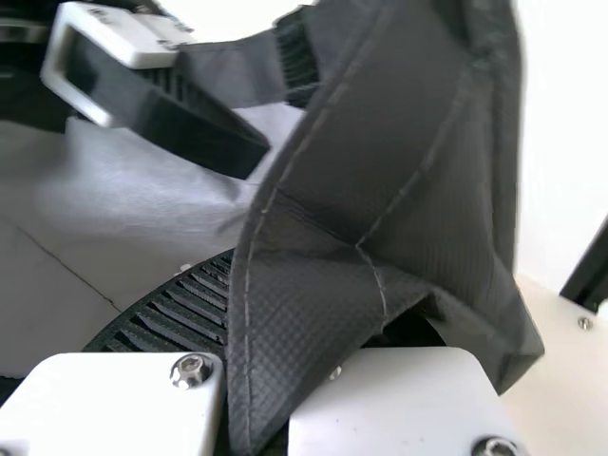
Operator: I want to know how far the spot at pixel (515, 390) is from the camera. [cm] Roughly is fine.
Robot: Maybe 39 cm.
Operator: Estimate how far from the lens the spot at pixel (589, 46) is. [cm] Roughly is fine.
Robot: The camera is 28 cm from the spot at pixel (589, 46).
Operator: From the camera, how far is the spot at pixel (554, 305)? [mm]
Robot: Around 441 mm.
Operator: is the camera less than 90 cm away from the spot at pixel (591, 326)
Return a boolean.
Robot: True
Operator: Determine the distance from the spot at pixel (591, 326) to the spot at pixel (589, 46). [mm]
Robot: Approximately 305 mm.
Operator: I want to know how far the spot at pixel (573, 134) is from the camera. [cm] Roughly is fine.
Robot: The camera is 33 cm from the spot at pixel (573, 134).
